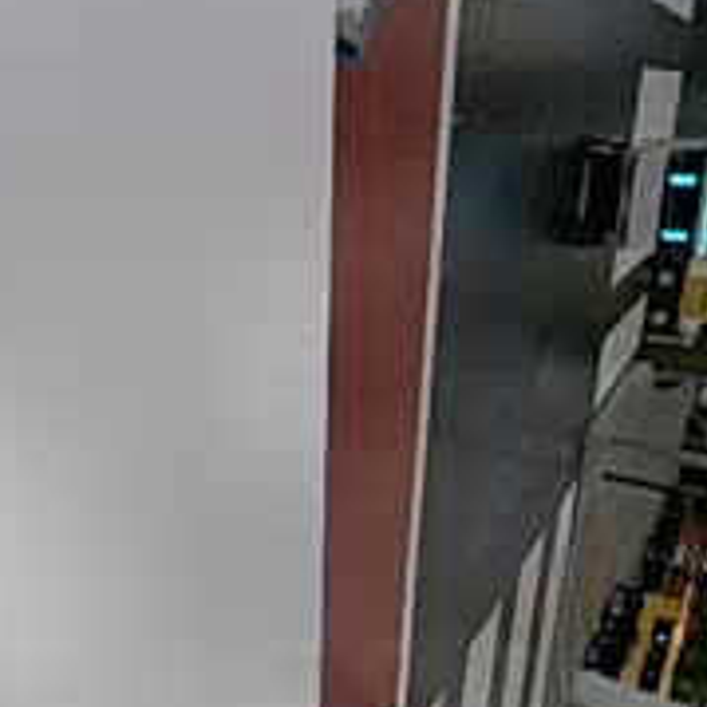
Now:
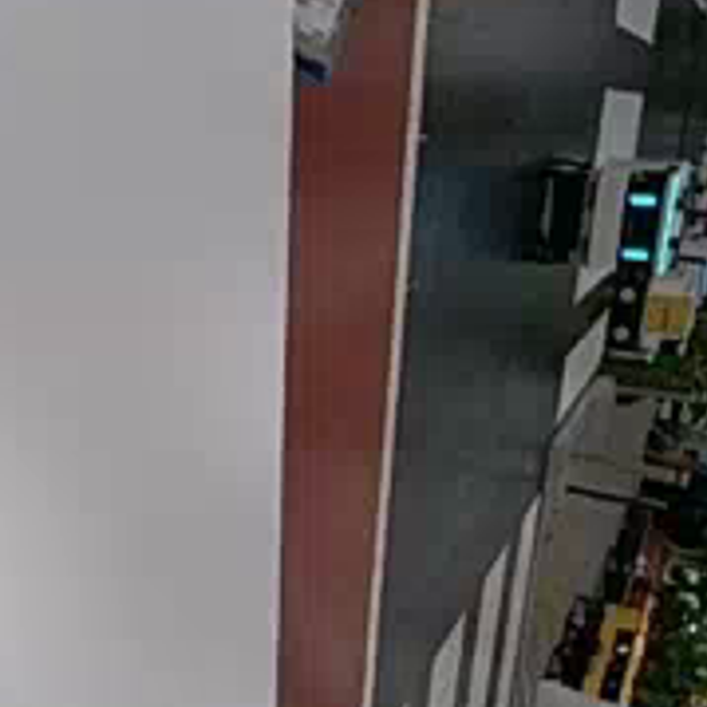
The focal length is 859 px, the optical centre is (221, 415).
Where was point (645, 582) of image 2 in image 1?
[685, 571]
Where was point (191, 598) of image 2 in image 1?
[234, 575]
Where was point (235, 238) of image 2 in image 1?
[276, 207]
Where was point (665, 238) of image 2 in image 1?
[705, 219]
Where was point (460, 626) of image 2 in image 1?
[495, 614]
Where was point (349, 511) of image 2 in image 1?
[383, 498]
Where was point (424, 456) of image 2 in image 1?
[458, 442]
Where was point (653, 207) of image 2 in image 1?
[693, 187]
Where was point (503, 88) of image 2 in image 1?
[537, 68]
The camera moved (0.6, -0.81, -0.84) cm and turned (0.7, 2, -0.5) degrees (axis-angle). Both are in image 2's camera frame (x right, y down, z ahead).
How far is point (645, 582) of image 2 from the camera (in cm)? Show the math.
In image 1: (685, 571)
Lens distortion: small
With the camera's turn undone = (685, 571) rotated by (-0.7, -2, 0.5) degrees = (647, 583)
Disparity in x = 647 − 645 = 2 px, too small to triangulate
Depth by eye ≈ 979.2 cm
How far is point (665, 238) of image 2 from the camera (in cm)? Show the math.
In image 1: (705, 219)
Lens distortion: small
With the camera's turn undone = (705, 219) rotated by (-0.7, -2, 0.5) degrees = (667, 238)
Disparity in x = 667 − 665 = 2 px, too small to triangulate
Depth by eye ≈ 417.9 cm
